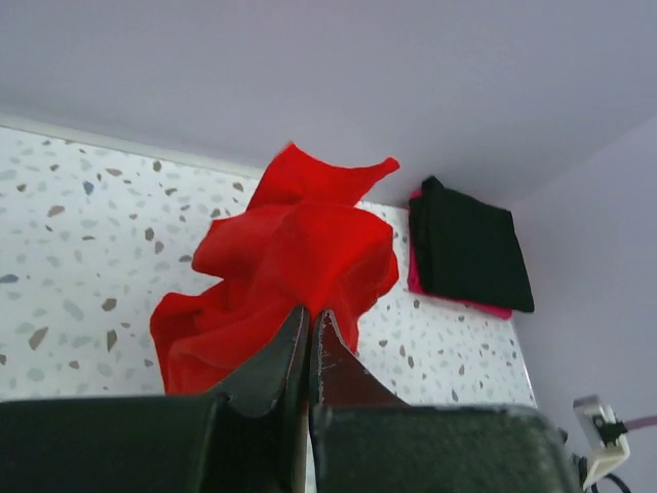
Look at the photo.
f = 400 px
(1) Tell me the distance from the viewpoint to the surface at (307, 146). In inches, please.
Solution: approximately 26.9 inches
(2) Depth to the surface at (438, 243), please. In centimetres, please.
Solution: approximately 74.2 centimetres
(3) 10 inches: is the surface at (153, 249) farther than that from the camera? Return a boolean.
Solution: true
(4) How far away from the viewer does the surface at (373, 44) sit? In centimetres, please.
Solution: approximately 52.1 centimetres
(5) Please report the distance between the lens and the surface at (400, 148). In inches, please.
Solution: approximately 28.2 inches
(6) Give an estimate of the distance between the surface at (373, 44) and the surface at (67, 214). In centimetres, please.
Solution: approximately 46.0 centimetres
